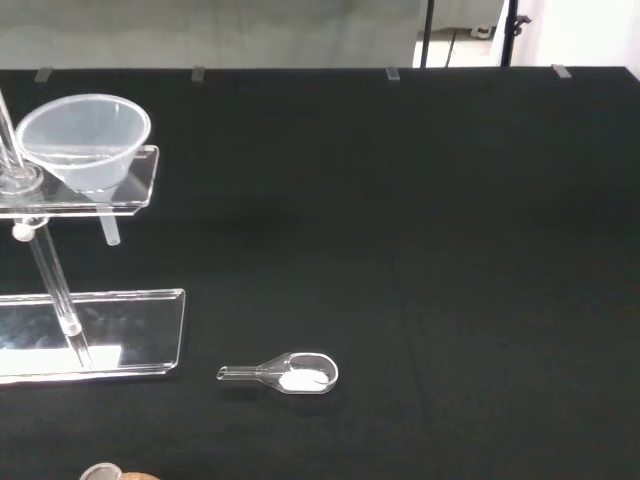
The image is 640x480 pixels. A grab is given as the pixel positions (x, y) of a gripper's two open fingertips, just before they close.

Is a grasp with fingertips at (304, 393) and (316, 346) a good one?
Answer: Yes

